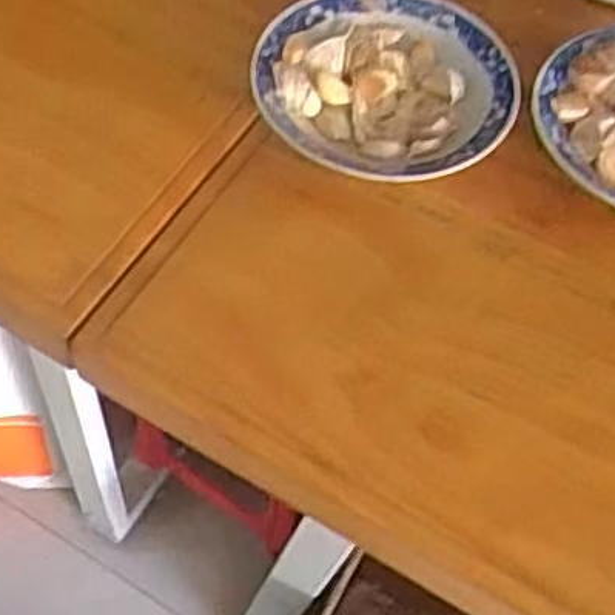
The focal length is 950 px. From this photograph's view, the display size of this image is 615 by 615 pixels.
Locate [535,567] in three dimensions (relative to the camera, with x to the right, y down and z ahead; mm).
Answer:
(119, 137, 501)

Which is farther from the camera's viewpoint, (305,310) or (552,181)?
(552,181)

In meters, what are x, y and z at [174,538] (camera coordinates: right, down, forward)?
(-0.169, 0.295, 1.200)

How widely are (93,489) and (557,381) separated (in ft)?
2.356

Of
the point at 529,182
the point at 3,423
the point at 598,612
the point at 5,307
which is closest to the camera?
the point at 598,612

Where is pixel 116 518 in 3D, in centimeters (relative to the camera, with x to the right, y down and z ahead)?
(-23.8, 26.3, 116.8)

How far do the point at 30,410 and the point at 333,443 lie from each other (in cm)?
64.4

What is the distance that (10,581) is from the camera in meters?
1.175

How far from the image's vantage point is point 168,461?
1.179m

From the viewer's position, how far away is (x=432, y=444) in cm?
53.1

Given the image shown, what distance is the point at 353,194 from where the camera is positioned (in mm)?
615

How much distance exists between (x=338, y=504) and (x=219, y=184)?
226 millimetres

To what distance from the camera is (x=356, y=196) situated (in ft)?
2.014

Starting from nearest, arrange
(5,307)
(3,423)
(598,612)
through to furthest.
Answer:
(598,612)
(5,307)
(3,423)

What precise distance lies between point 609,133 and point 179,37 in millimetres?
306

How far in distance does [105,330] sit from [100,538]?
71.4 centimetres

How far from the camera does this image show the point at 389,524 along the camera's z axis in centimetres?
51.0

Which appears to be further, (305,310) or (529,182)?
(529,182)

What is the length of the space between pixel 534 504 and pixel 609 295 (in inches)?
5.92

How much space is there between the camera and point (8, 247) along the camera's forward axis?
569 mm

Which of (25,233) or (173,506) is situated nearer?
(25,233)

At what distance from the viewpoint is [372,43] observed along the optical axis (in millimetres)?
641

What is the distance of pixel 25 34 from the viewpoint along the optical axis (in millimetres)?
667
